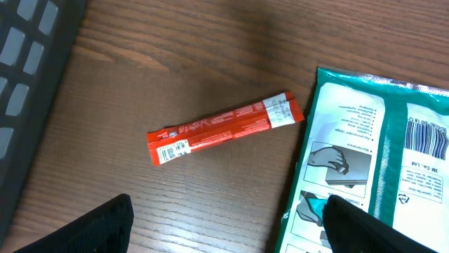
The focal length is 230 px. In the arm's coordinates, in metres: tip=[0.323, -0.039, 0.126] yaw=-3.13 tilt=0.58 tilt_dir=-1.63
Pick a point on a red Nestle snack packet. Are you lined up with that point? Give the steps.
Red Nestle snack packet: at (177, 140)
Spot straight below the gripper: (218, 177)
Error right in the image ≈ -0.043 m
Error up in the image ≈ 0.036 m
Image right, in the arm's axes = (cos(yaw), sin(yaw)) = (cos(-3.13), sin(-3.13)) = (-1.000, -0.012)
Image up, in the arm's axes = (-sin(yaw), cos(yaw)) = (0.012, -1.000)
Move = error right × image right + error up × image up = -0.043 × (-1.000, -0.012) + 0.036 × (0.012, -1.000) = (0.043, -0.035) m
Goal = tip + move = (0.323, -0.039) + (0.043, -0.035) = (0.366, -0.074) m
Distance to move = √(0.043² + (-0.035)²) = 0.055 m
Lined up (within 0.02 m)? 0.055 ≥ 0.02, so no
